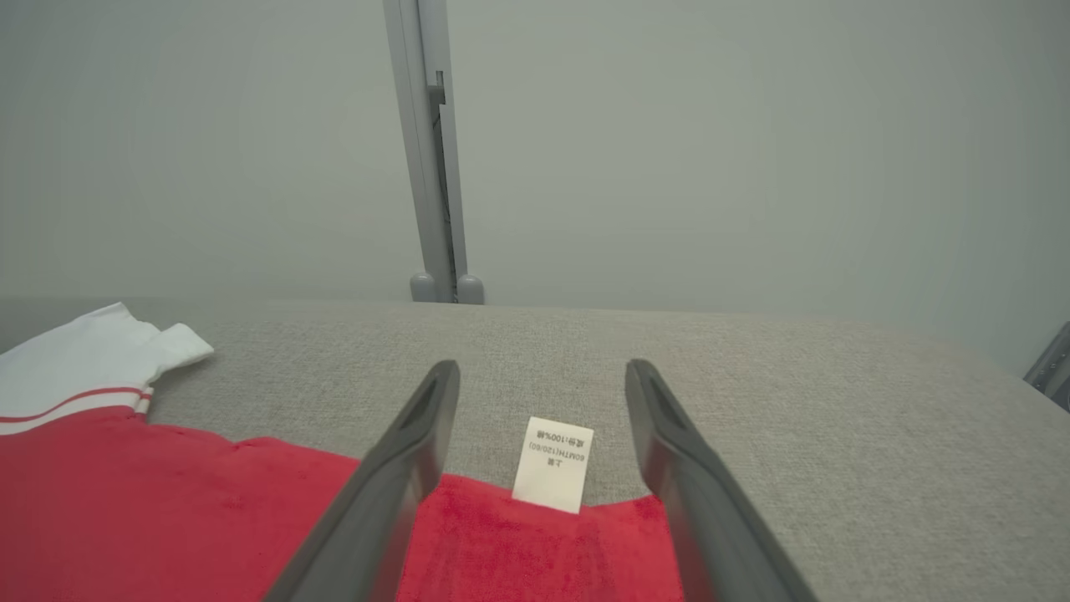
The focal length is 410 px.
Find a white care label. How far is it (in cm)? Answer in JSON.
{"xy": [552, 471], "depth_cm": 15.2}
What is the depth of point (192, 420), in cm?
19.2
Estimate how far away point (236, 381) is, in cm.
21.8
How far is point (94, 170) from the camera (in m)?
0.555
